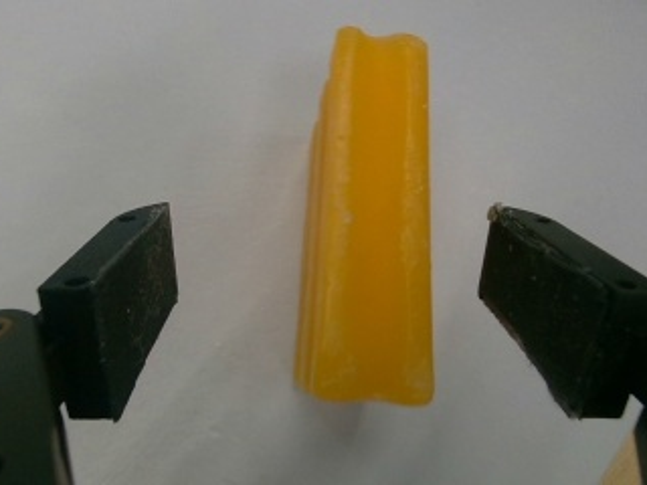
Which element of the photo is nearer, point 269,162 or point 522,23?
point 269,162

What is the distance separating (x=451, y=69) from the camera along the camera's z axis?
8.73 inches

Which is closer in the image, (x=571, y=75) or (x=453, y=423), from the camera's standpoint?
(x=453, y=423)

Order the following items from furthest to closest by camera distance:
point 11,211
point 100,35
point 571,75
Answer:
point 571,75 > point 100,35 > point 11,211

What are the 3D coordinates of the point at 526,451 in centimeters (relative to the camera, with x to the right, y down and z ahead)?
(7.9, 8.2, 17.4)

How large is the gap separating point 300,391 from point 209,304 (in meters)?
0.049

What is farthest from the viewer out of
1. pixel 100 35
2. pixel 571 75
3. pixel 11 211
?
pixel 571 75

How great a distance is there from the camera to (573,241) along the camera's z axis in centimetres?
8.8

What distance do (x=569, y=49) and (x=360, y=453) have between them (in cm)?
22.6

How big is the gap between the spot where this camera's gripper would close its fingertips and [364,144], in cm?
3.0

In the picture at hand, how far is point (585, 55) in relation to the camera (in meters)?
0.236

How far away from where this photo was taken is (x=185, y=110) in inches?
7.72

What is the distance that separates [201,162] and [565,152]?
0.567ft

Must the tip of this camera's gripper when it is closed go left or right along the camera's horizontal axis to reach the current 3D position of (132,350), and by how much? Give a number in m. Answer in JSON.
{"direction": "left", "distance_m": 0.036}

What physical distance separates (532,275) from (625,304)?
2.0 cm

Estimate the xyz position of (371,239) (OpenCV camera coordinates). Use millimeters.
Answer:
(12, -1, 116)

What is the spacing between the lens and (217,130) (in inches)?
7.69

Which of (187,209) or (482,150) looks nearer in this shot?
(187,209)

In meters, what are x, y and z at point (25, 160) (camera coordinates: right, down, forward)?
(-0.127, -0.035, 0.179)

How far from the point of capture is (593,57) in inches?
9.31

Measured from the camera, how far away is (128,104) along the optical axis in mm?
193

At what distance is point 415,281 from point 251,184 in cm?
10.0

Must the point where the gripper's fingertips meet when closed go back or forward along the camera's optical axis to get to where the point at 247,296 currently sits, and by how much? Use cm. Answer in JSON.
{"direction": "forward", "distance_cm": 6.8}

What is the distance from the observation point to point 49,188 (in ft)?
0.581

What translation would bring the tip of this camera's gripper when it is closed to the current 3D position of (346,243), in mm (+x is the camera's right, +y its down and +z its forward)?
(7, 5, 6)

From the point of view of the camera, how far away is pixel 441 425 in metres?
0.172

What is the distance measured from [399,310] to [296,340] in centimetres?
7.3
